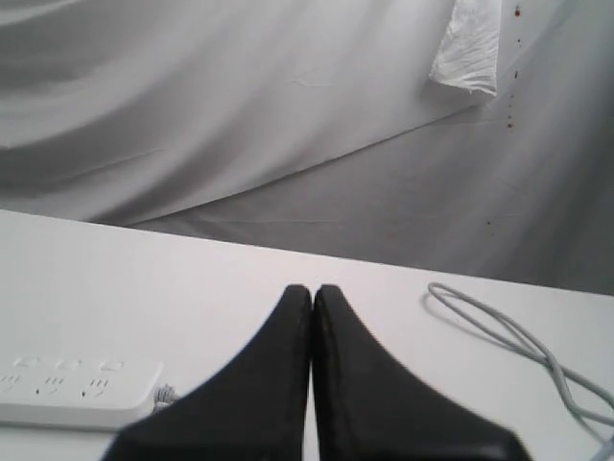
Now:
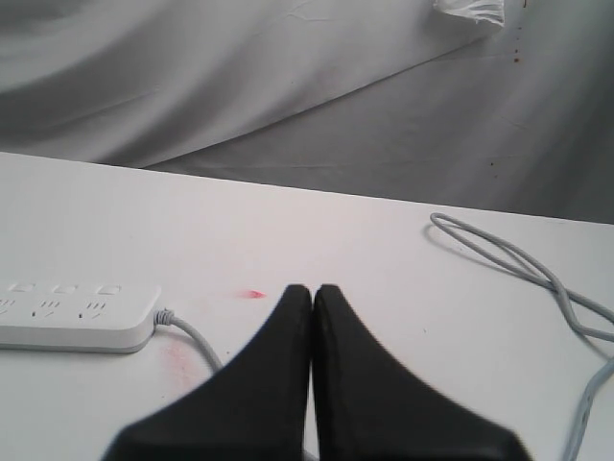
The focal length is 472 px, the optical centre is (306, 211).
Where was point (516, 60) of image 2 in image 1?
[510, 125]
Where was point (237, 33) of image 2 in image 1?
[242, 96]
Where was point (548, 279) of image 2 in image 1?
[543, 354]
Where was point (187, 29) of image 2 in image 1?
[195, 92]
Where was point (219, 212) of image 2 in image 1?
[221, 278]
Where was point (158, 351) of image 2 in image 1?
hidden
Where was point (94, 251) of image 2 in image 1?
[97, 319]
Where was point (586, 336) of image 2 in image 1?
[583, 418]
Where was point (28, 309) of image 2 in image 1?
[32, 386]
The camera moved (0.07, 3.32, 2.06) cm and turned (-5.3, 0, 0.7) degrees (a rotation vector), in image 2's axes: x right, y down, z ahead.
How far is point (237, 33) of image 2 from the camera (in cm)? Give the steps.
Same point in image 1: (242, 96)
Lens distortion: small
With the camera's turn undone = (242, 96) rotated by (5.3, 0, -0.7) degrees = (239, 49)
Parallax in y = 49 - 33 = 16 px
Pixels from centre = 49 - 211 = -162 px
Depth = (focal length × move down - pixels from centre × move ahead) / parallax = (472 × 3.32 - (-162) × 2.06) / 16 = (1567.04 - (-333.72)) / 16 = 1900.76 / 16 = 118.8 cm
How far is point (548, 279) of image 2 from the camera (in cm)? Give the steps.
Same point in image 1: (543, 354)
Lens distortion: small
With the camera's turn undone = (543, 354) rotated by (5.3, 0, -0.7) degrees = (539, 305)
Parallax in y = 305 - 279 = 26 px
Pixels from centre = 305 - 211 = 94 px
Depth = (focal length × move down - pixels from centre × move ahead) / parallax = (472 × 3.32 - 94 × 2.06) / 26 = (1567.04 - 193.64) / 26 = 1373.4 / 26 = 52.8 cm
